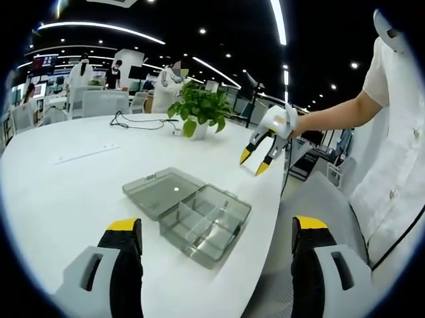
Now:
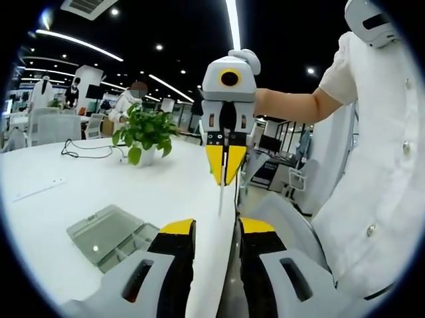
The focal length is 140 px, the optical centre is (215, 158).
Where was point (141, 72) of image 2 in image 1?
[185, 55]
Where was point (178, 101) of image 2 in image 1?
[223, 83]
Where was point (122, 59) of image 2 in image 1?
[164, 43]
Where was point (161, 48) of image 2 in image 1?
[204, 31]
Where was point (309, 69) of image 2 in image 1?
[353, 64]
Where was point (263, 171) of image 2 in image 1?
[302, 162]
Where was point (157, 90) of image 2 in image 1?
[200, 72]
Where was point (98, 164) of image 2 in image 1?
[151, 134]
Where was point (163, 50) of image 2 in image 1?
[206, 34]
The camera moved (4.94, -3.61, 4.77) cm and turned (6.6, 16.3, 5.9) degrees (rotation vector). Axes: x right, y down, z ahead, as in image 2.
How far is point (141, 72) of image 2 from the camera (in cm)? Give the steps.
Same point in image 1: (185, 55)
Lens distortion: too large to triangulate
Estimated depth ≈ 386.3 cm
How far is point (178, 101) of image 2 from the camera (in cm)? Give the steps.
Same point in image 1: (223, 83)
Lens distortion: too large to triangulate
Estimated depth ≈ 521.3 cm
